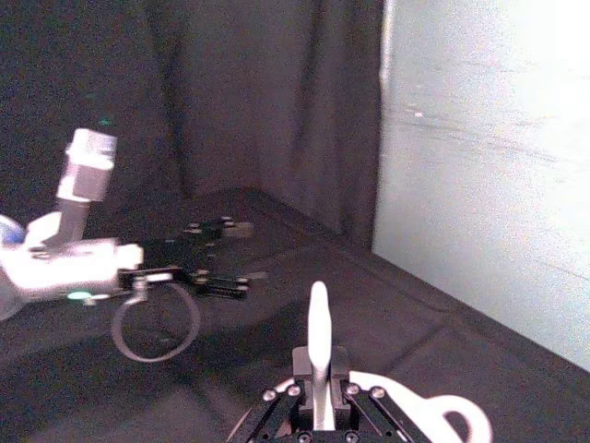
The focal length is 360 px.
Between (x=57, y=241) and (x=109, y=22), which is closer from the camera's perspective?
(x=57, y=241)

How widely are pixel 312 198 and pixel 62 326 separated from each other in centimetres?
64.4

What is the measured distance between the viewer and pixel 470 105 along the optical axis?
71.9cm

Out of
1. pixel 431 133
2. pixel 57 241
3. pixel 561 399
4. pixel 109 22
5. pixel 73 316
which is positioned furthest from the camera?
pixel 431 133

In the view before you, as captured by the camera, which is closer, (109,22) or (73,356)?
(73,356)

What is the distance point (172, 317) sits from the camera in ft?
1.59

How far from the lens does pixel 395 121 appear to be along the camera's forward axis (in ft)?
2.86

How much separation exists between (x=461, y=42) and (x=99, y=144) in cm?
69.6

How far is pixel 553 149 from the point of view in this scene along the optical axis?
62.5cm

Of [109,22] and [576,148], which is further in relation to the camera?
[109,22]

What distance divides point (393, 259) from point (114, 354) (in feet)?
2.48

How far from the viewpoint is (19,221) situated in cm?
70.6

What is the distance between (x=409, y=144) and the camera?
85.7cm

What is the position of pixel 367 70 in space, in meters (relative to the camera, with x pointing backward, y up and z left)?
(-0.828, 0.347, -0.167)

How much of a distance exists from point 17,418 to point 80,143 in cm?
28.5

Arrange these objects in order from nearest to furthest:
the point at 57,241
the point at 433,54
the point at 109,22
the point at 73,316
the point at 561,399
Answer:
the point at 57,241 < the point at 561,399 < the point at 73,316 < the point at 109,22 < the point at 433,54

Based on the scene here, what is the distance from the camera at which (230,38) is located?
29.53 inches

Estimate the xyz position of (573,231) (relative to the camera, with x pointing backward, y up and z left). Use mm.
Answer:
(-634, -16, -492)

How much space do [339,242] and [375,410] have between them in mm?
546

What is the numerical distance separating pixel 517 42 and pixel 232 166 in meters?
0.62

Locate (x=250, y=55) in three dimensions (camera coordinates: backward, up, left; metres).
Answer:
(-0.779, 0.358, 0.095)

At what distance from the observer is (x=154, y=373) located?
15.68 inches

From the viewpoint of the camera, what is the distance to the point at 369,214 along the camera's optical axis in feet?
3.18
